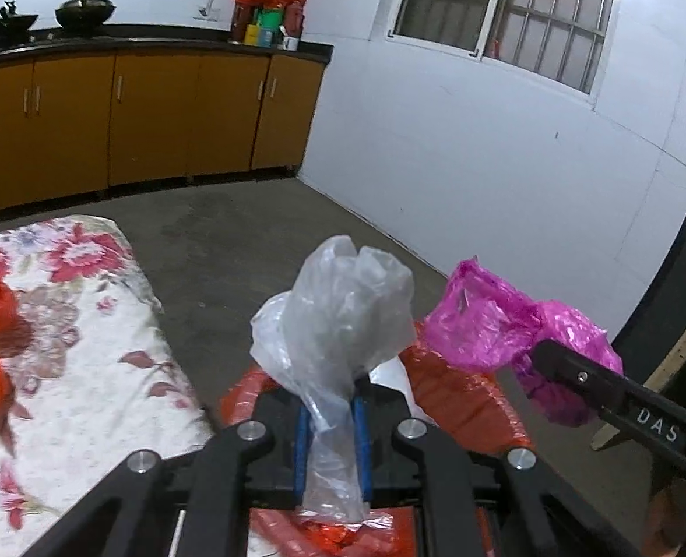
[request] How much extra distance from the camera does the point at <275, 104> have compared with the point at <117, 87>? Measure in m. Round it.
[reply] 0.6 meters.
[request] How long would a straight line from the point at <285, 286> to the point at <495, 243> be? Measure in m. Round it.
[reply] 0.9 meters.
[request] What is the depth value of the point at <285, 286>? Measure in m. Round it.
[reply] 1.3 meters.
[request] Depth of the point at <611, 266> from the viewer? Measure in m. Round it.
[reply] 1.0 meters.
